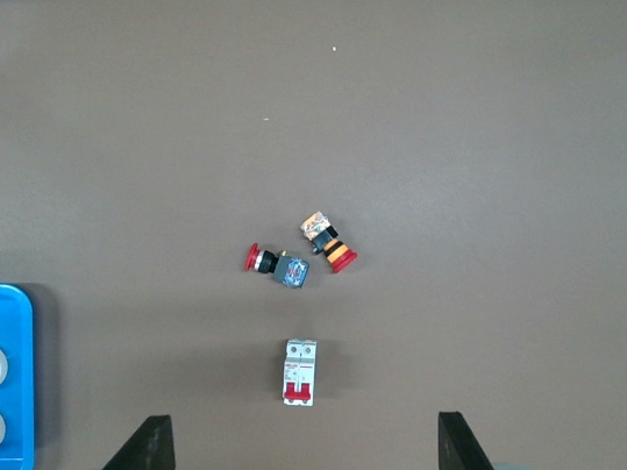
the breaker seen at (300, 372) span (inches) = 3
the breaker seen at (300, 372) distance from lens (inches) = 21
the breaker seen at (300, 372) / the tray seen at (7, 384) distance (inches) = 16
